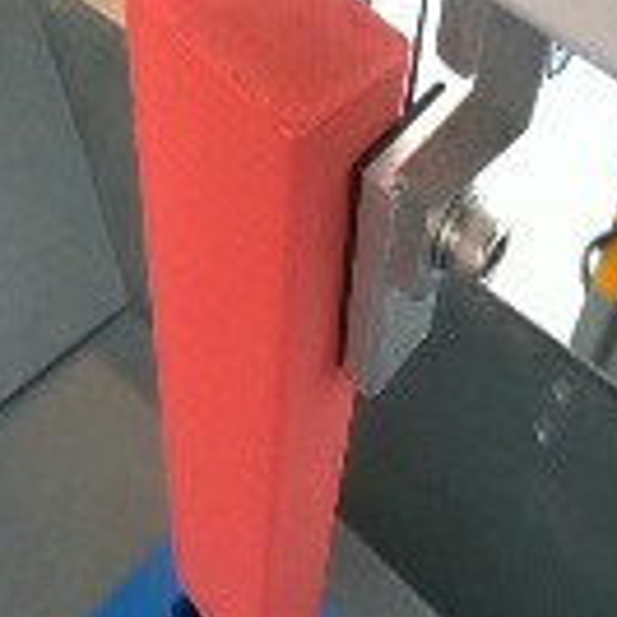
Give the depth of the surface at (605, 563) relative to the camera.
The camera is 14.5in from the surface at (605, 563).

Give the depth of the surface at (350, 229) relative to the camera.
The camera is 4.9in from the surface at (350, 229).

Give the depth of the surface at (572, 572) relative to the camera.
The camera is 14.9in from the surface at (572, 572).

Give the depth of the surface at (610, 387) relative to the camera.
The camera is 13.8in from the surface at (610, 387).

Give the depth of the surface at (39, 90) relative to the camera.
The camera is 20.9in from the surface at (39, 90).

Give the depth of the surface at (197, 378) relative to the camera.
The camera is 6.1in from the surface at (197, 378).

